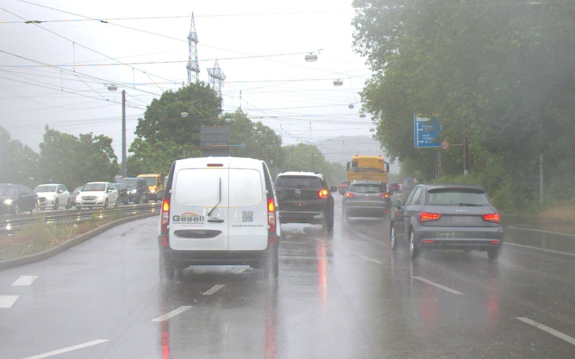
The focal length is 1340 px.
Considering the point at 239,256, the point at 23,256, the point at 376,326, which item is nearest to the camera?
the point at 376,326

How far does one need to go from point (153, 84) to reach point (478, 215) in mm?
7637

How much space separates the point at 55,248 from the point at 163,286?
23.9 feet

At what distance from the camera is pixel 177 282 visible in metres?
18.5

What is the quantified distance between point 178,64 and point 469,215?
7173 millimetres

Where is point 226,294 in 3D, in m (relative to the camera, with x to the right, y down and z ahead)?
(-0.85, 1.60, 18.66)

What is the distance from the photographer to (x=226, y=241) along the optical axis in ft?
60.6

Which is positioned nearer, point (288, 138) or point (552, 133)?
point (288, 138)

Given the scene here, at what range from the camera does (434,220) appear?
2374 centimetres

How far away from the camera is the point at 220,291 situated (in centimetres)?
1838

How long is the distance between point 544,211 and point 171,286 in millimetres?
29497

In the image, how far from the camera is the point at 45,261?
73.0 feet

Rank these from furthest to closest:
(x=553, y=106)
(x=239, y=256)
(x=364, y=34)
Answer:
(x=364, y=34), (x=553, y=106), (x=239, y=256)

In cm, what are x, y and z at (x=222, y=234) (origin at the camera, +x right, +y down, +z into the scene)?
(-89, 75, 1848)

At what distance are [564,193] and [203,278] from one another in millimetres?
27430

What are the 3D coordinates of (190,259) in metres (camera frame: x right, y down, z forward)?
(-1.33, 1.09, 18.39)

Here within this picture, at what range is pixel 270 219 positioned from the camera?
60.9 feet

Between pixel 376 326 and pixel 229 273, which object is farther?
pixel 229 273

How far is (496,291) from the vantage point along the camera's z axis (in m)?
23.6

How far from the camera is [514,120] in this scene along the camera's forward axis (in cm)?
4931

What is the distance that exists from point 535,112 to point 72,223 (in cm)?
2360

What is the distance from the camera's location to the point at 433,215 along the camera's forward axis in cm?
2362
